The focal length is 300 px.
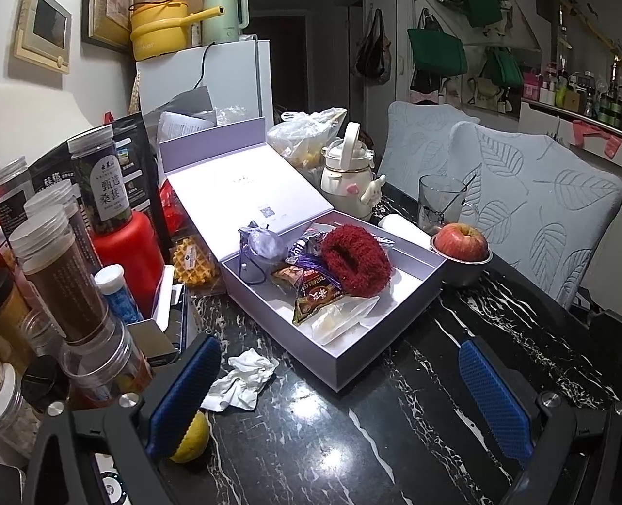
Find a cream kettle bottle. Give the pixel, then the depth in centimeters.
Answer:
[346,173], 49.8 centimeters

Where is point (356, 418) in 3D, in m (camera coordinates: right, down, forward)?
(0.042, 0.163, 0.257)

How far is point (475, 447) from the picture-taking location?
0.206m

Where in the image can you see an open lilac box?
[377, 335]

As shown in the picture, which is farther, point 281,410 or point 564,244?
point 564,244

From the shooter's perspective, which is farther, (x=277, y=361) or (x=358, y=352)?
(x=277, y=361)

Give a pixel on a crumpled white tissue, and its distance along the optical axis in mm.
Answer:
[242,376], 288 mm

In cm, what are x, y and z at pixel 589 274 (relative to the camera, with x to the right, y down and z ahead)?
(153.6, 12.5, 110.4)

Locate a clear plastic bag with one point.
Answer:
(343,318)

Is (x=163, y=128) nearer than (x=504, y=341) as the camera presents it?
No

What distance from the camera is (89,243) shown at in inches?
9.31

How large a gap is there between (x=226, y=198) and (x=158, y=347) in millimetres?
285

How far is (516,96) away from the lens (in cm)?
184.5

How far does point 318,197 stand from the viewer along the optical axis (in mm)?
517

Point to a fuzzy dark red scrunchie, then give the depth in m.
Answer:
(356, 260), 0.363 m

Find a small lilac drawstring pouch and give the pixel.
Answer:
(261, 244)

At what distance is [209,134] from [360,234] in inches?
13.29

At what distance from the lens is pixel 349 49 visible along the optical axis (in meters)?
2.638

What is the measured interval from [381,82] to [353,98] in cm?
85.9

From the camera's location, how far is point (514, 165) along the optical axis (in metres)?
0.535

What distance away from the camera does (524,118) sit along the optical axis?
1315mm

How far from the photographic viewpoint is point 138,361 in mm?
232

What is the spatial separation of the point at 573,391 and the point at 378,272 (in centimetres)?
29.8
